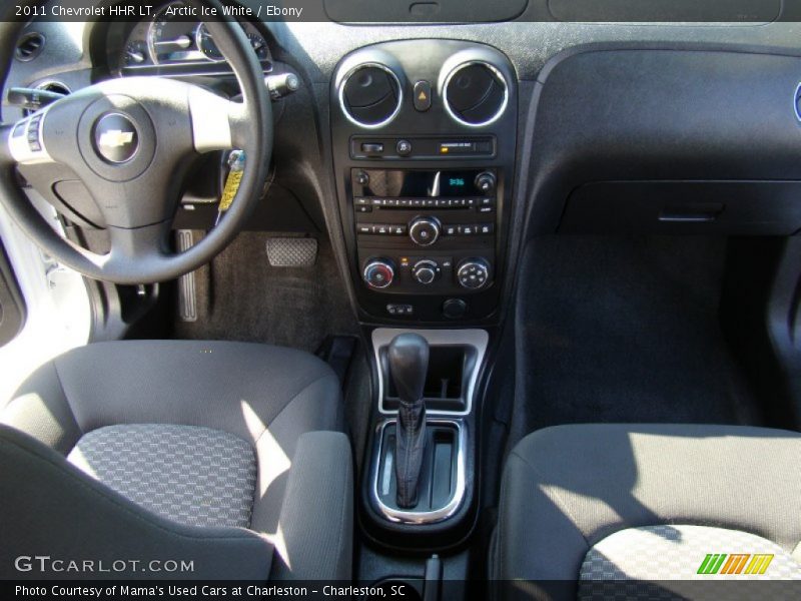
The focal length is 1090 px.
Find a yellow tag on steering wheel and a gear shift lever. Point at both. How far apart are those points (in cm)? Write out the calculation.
Yellow tag on steering wheel: pixel (232, 180), depth ≈ 121.5 cm
Gear shift lever: pixel (410, 412), depth ≈ 125.7 cm
Gap in the image plane ≈ 32.8 cm
Depth gap = 125.7 − 121.5 = 4.2 cm
Straight-line distance = √(gap in the image plane² + depth gap²) = √(32.8² + 4.2²) = 33.1 cm
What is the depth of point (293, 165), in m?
1.334
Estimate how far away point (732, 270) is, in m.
1.611
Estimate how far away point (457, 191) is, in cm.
127.1
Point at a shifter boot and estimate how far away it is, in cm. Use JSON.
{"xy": [410, 451], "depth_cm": 126.9}
